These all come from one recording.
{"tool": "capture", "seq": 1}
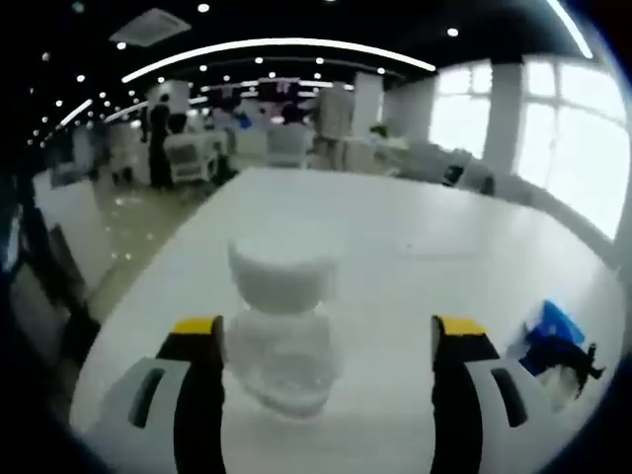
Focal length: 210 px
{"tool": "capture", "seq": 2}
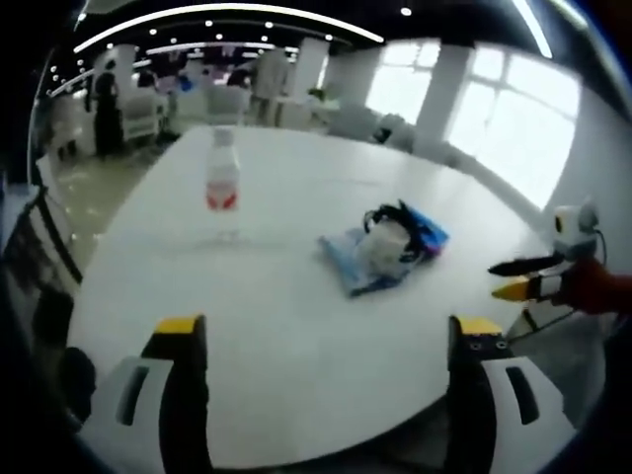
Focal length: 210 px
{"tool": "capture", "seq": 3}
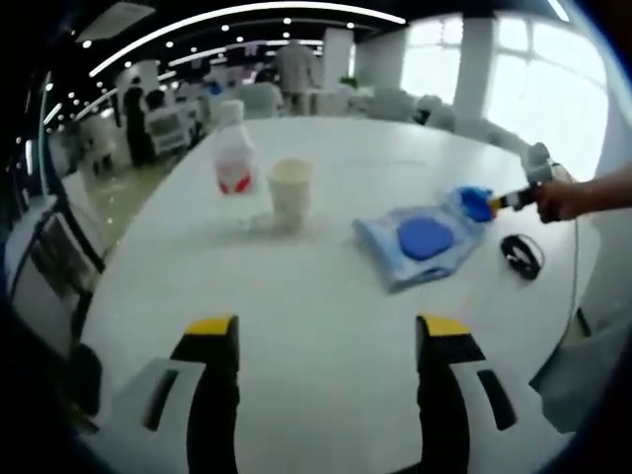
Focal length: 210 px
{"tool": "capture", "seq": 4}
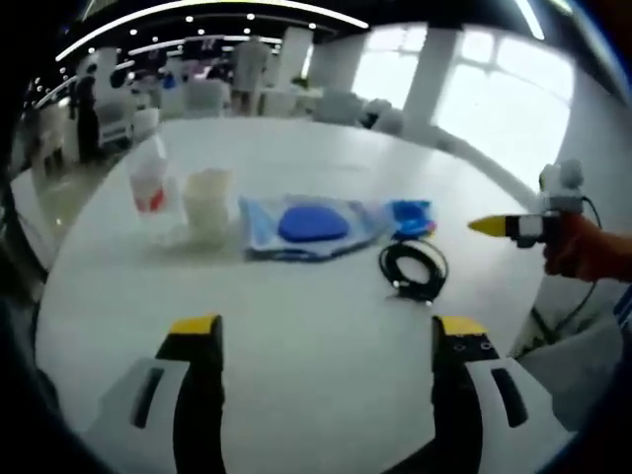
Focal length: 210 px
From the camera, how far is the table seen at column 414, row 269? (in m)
0.31 m
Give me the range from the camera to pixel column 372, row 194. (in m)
0.47 m
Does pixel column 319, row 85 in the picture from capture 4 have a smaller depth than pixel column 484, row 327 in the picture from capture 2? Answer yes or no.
no
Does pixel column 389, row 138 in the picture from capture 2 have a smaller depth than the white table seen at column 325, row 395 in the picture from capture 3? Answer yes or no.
no
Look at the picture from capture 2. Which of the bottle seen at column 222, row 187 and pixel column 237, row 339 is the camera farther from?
the bottle seen at column 222, row 187
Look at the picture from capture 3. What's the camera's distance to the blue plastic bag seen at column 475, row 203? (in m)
0.33 m
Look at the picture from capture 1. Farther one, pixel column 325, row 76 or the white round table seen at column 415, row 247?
pixel column 325, row 76
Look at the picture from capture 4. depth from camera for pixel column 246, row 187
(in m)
0.37 m
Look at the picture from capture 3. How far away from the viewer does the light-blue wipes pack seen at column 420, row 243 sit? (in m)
0.27 m
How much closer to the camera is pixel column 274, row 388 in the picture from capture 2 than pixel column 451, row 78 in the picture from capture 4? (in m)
1.59 m
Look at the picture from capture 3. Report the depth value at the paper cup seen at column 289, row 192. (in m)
0.25 m
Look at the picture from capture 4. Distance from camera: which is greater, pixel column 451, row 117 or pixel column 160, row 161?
pixel column 451, row 117
